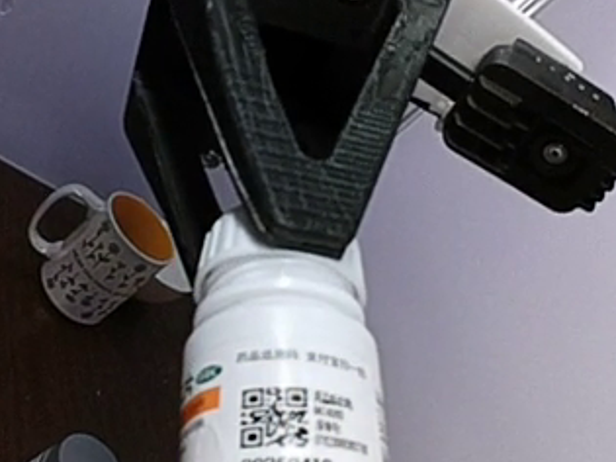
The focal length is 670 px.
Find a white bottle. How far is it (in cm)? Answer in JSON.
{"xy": [286, 457], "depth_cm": 8.2}
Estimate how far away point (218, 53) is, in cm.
11.9
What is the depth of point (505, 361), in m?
0.699
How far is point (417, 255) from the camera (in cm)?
83.8
